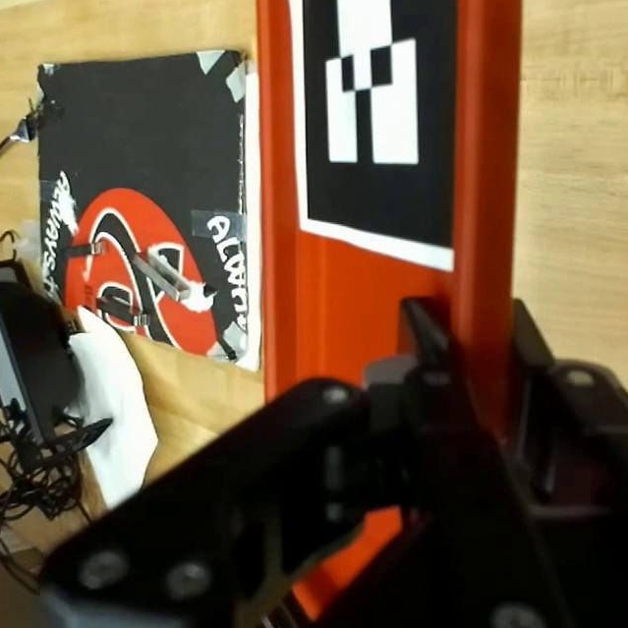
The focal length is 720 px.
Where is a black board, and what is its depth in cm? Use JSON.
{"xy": [142, 117], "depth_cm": 54.8}
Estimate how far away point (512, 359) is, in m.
0.144
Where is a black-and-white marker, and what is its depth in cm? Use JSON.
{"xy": [379, 86], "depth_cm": 18.4}
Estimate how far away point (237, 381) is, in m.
0.519
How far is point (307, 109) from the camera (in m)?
0.228
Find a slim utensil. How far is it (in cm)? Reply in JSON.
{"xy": [0, 150], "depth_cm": 73.0}
